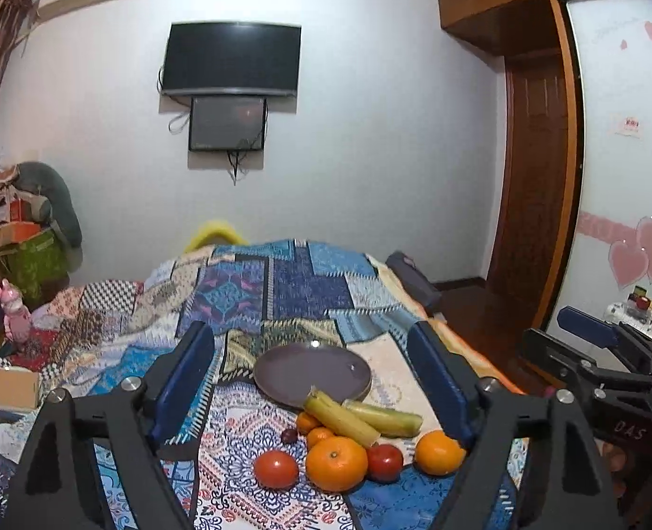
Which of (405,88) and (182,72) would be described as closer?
(182,72)

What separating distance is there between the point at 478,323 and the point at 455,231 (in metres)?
0.72

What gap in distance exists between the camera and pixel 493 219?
2.14m

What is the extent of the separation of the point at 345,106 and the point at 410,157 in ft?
1.81

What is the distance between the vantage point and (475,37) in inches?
56.94

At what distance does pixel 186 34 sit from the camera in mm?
1022

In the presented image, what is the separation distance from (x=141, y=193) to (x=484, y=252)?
2586mm

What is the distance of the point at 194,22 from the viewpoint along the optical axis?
1006 mm

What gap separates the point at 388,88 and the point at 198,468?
1.93 m

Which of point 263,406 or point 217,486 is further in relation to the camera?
point 263,406

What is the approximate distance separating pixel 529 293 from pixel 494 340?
21.71 inches

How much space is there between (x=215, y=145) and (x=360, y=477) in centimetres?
145.8

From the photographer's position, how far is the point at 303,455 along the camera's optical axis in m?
0.30

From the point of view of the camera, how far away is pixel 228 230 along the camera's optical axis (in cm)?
152.1

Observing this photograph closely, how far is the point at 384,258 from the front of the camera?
1951 millimetres

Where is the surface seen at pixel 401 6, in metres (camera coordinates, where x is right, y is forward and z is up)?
(0.549, 1.343, 1.739)

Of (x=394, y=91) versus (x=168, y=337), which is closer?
(x=168, y=337)

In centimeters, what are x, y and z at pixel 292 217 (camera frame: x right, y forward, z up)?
(-19.1, 164.1, 27.4)

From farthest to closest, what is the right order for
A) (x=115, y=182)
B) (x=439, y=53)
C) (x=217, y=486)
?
(x=439, y=53) > (x=115, y=182) > (x=217, y=486)

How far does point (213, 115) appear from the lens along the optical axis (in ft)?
4.06

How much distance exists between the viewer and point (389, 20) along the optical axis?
136.2 cm

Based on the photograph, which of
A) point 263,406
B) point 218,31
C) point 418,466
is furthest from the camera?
point 218,31

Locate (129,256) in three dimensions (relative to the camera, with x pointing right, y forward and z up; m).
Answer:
(-1.121, 1.386, 0.034)
